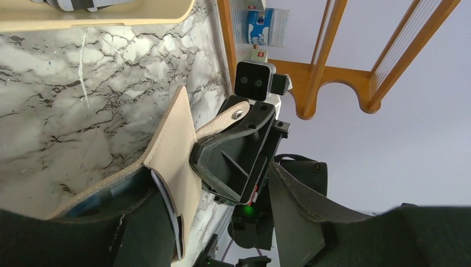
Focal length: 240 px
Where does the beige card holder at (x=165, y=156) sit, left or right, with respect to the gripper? left
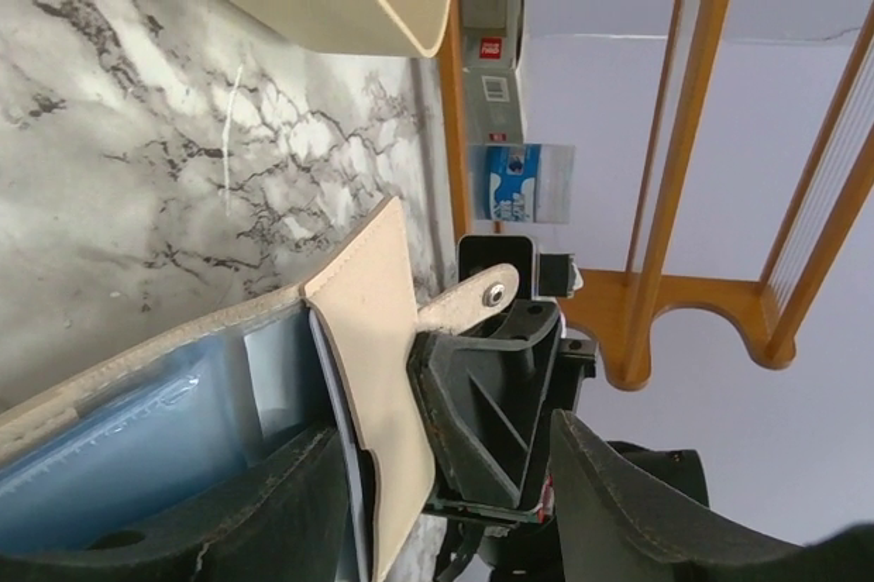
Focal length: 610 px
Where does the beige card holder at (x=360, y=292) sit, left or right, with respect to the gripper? left
